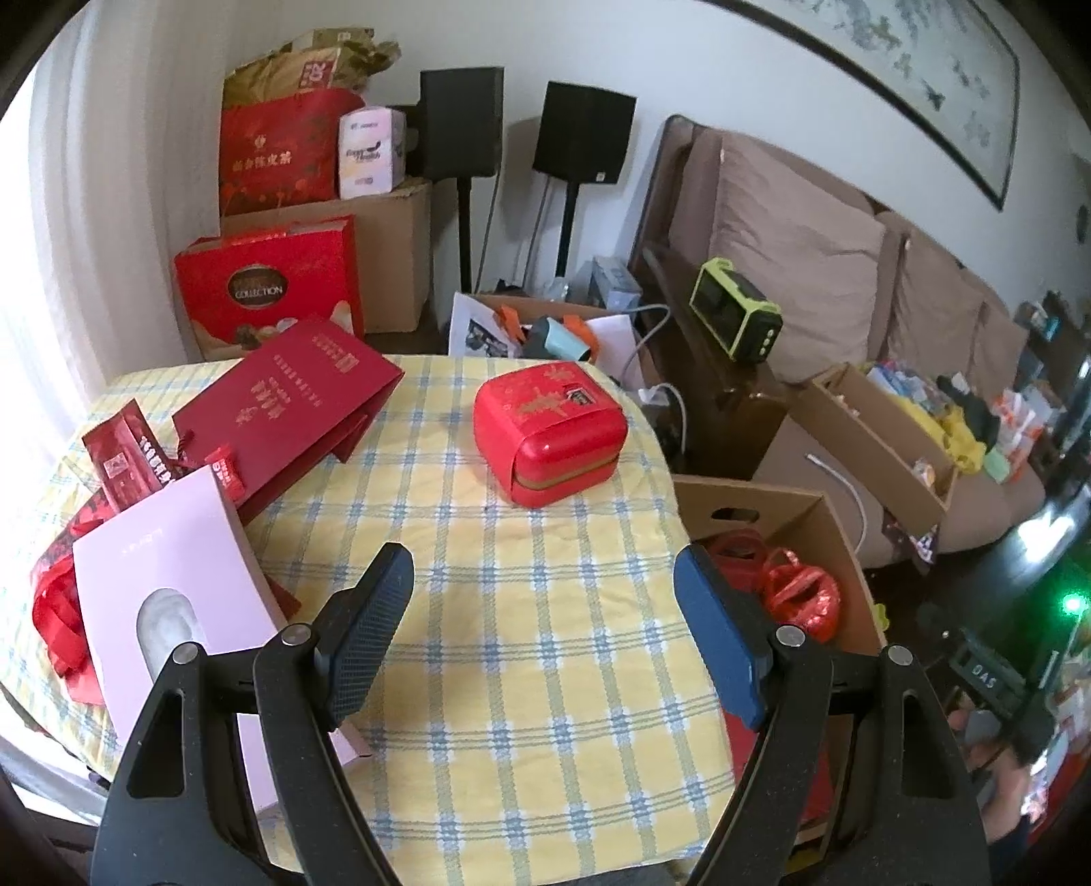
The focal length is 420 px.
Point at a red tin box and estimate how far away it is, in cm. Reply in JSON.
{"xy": [551, 432], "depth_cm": 23.8}
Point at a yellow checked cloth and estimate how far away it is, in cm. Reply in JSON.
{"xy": [539, 718], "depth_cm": 17.3}
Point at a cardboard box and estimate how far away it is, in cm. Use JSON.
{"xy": [880, 444], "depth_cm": 54.9}
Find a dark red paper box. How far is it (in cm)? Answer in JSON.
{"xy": [305, 398], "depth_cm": 26.5}
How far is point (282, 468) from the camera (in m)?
0.23
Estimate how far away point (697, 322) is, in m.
0.57
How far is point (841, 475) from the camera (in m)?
0.60
